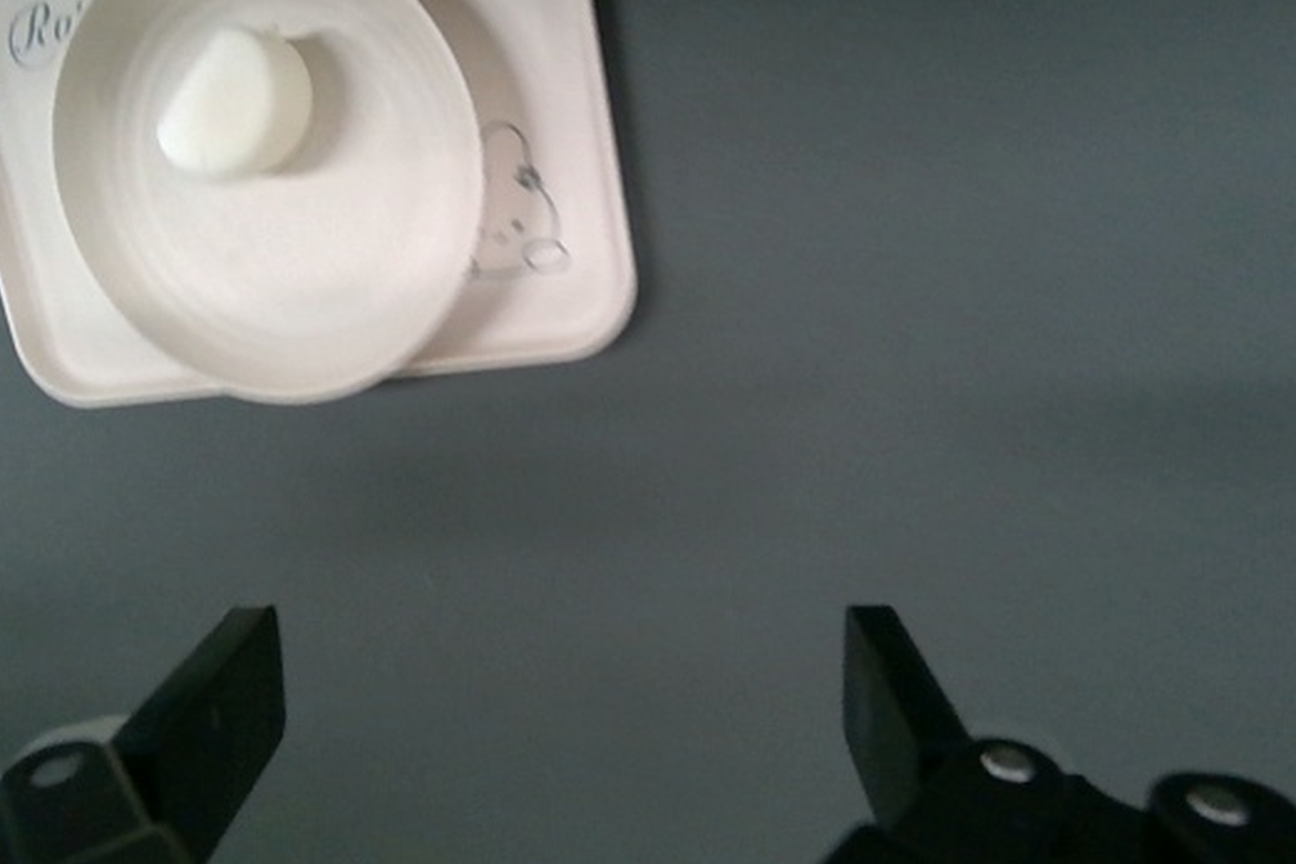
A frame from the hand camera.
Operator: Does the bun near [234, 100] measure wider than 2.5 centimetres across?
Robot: Yes
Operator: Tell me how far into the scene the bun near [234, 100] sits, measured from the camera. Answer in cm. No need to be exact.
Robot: 37 centimetres
